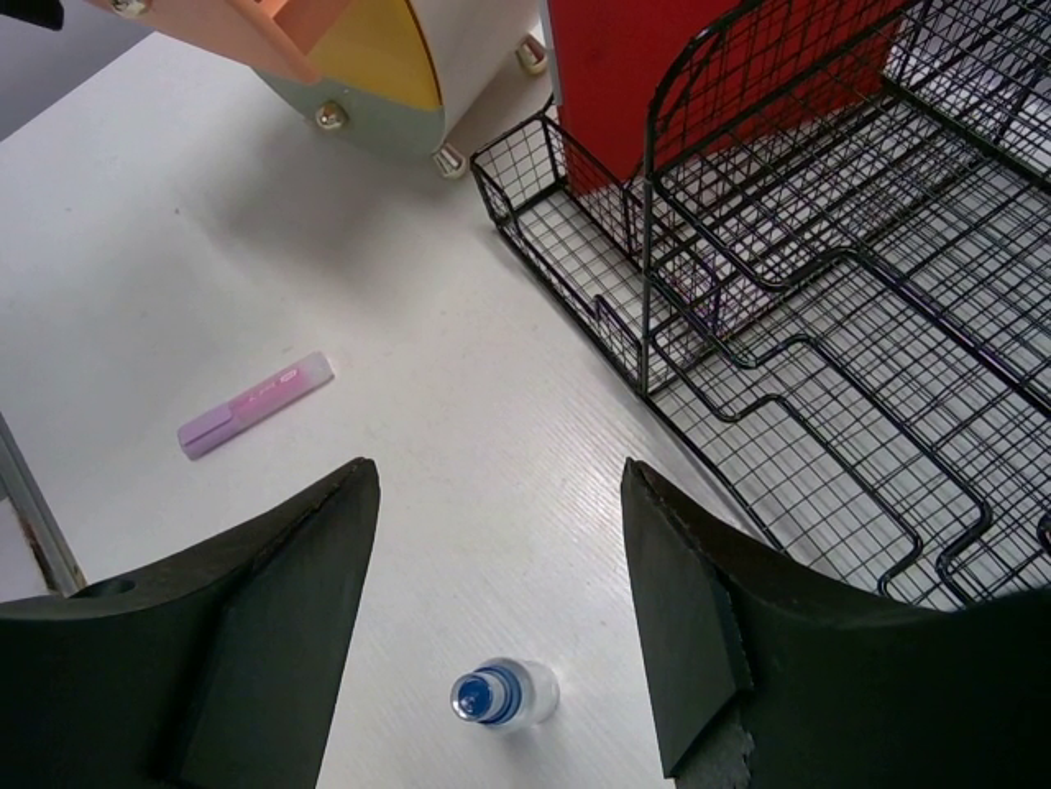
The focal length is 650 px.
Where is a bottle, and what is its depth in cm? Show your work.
Location: (509, 694)
Endpoints: (504, 658), (504, 730)
Apparent size = 730 − 658 = 72 px
Real size ≈ 2.9 cm
Distance from the camera = focal length × real size ÷ apparent size = 650 × 2.9 ÷ 72 = 26.2 cm
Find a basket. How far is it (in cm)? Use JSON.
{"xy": [892, 127], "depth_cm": 46.0}
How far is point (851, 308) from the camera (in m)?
0.411
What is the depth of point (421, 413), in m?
0.441
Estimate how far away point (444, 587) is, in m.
0.391
